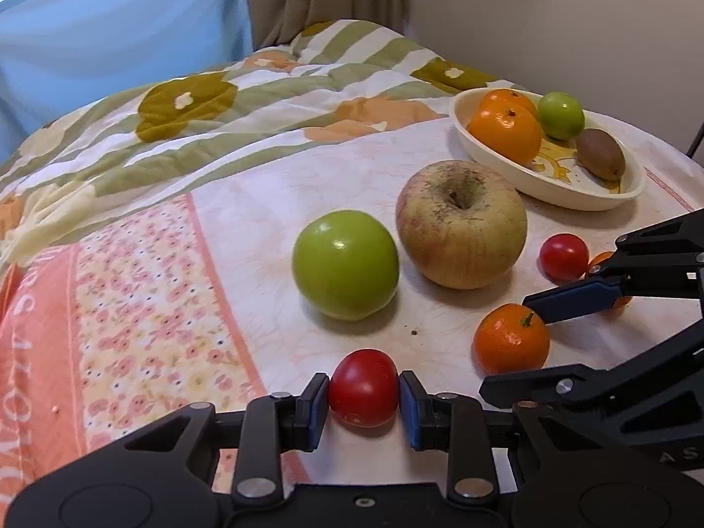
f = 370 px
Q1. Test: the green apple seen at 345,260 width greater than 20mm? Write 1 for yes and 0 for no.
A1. 1

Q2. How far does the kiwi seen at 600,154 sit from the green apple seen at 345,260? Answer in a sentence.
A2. The 3D distance between the green apple seen at 345,260 and the kiwi seen at 600,154 comes to 272mm.

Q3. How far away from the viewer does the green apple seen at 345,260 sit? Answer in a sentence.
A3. In this image, the depth of the green apple seen at 345,260 is roughly 172mm.

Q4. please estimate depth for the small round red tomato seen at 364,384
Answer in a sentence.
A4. In camera coordinates, the small round red tomato seen at 364,384 has a depth of 146mm.

